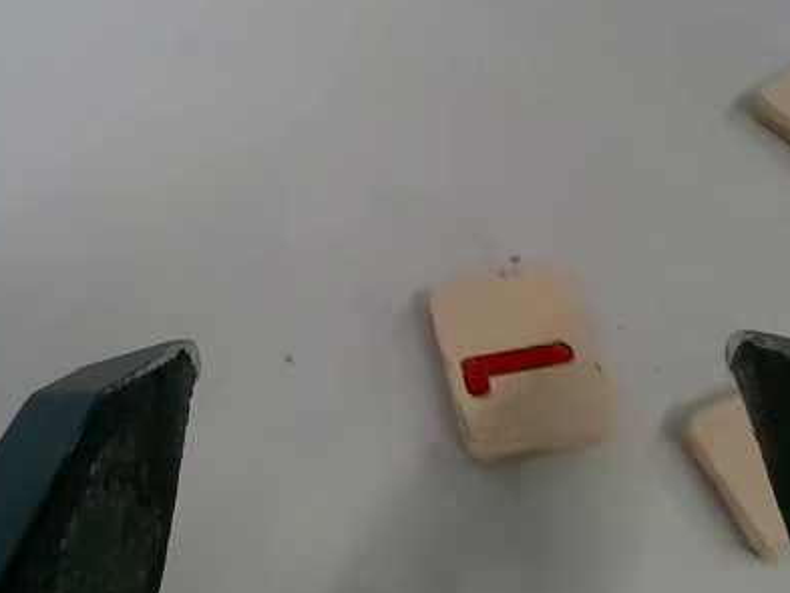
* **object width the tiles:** 0.029 m
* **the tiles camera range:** 0.146 m
